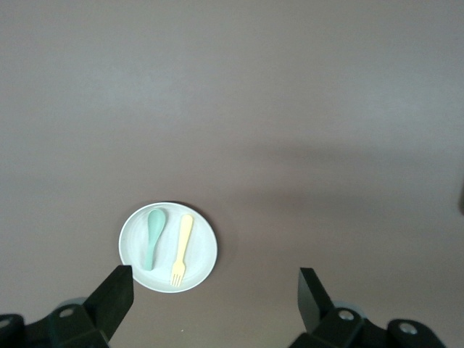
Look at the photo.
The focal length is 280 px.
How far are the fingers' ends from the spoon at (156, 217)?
43 centimetres
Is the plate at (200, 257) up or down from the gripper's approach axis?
down
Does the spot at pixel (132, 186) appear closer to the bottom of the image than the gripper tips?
no
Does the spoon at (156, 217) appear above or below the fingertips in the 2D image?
above
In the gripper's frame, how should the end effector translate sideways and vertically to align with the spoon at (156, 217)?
15 centimetres left, 5 centimetres down
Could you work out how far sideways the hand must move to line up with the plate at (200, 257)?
6 centimetres left
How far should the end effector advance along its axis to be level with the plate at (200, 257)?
42 centimetres
